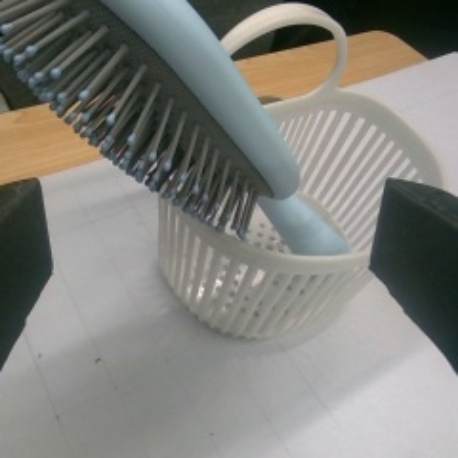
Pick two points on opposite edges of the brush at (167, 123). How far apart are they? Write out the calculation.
Physical span ≈ 4.0 cm
Edge pixels: (123, 168), (232, 59)
Span in the image = √((232 − 123)² + (168 − 59)²) = 154 px
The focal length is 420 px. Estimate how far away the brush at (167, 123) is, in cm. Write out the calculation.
Depth = focal length × physical span ÷ span in the image = 420 × 4.0 ÷ 154 = 10.9 cm
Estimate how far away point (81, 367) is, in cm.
21.3
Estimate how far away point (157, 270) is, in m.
0.254
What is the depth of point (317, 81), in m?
0.436
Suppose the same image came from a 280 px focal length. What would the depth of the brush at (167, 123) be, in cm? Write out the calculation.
Depth = focal length × physical span ÷ span in the image = 280 × 4.0 ÷ 154 = 7.3 cm
